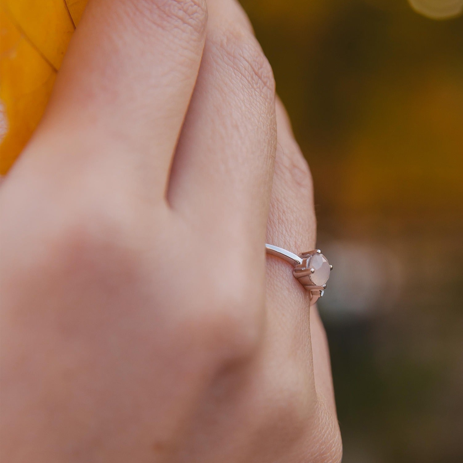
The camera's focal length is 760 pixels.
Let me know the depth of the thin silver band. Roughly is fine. About 132 mm.
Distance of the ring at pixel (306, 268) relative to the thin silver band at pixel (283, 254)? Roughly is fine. About 5 mm.
